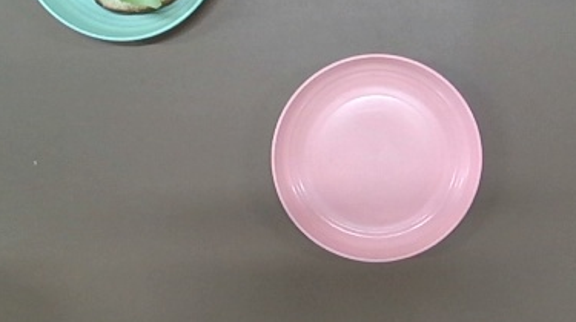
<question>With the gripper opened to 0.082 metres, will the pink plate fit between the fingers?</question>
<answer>no</answer>
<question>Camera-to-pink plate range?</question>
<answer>0.584 metres</answer>
